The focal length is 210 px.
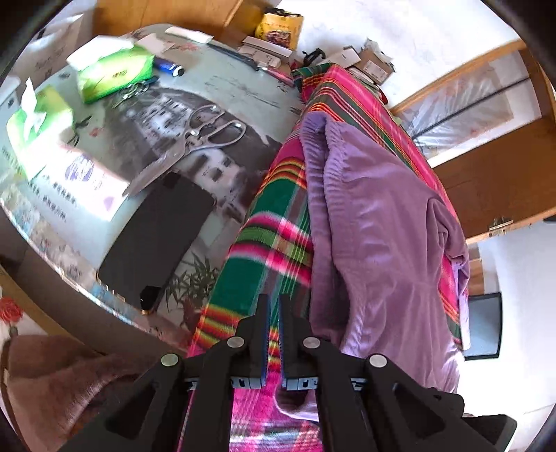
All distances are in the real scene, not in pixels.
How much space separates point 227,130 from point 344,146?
0.647 ft

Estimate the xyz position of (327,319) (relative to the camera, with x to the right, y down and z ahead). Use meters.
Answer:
(0.040, 0.057, 0.154)

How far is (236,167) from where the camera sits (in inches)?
11.55

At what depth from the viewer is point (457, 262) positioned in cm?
36.9

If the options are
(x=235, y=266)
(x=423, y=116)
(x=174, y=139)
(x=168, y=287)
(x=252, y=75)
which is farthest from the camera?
(x=423, y=116)

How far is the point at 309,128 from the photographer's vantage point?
0.198 metres

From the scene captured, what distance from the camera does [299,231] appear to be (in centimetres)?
16.7

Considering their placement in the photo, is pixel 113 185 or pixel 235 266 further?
pixel 113 185

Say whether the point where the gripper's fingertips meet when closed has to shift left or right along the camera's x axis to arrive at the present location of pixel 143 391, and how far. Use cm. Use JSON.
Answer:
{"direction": "left", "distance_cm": 4.1}

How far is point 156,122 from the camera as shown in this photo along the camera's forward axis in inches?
9.51

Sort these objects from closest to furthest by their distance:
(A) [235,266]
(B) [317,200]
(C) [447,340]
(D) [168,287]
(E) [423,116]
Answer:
(A) [235,266] < (B) [317,200] < (D) [168,287] < (C) [447,340] < (E) [423,116]

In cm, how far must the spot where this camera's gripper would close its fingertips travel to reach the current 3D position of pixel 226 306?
3.3

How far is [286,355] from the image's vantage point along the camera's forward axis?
0.071 metres

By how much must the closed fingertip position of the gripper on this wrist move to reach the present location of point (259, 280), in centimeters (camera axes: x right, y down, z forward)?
(-1.1, -1.1, 1.1)

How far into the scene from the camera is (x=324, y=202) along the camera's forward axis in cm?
17.4

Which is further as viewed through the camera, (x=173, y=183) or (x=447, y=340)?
(x=447, y=340)

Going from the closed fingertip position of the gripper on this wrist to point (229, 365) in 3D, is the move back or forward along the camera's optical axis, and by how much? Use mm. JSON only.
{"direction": "back", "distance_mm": 68}

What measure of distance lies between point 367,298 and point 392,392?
0.415 feet

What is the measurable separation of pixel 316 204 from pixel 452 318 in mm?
475

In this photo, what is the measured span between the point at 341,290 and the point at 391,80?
1376mm

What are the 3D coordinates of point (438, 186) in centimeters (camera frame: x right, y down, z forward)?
(50.8, -18.1, 50.4)

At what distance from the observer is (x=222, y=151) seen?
287 mm

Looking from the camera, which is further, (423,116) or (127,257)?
(423,116)

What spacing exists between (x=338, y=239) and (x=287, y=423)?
0.155 meters

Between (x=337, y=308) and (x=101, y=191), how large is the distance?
0.907 feet

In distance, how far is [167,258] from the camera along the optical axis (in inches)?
8.37

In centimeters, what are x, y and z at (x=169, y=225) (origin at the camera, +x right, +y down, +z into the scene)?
(-12.1, -2.1, 22.0)
